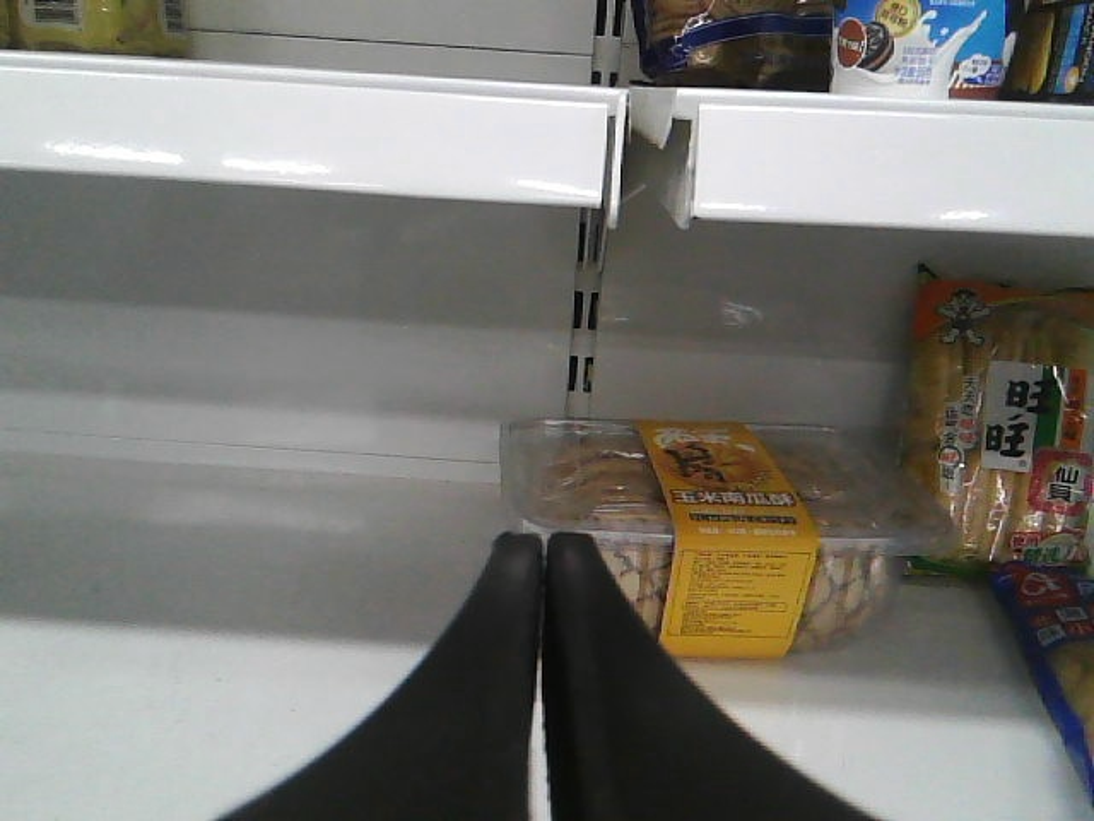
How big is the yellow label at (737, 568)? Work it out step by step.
Actual size ≈ 14.7 cm
Endpoints: (721, 423), (747, 656)
Apparent size = √((747 − 721)² + (656 − 423)²) = 234 px
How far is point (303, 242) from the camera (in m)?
0.606
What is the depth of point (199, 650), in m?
0.460
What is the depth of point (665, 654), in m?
0.086
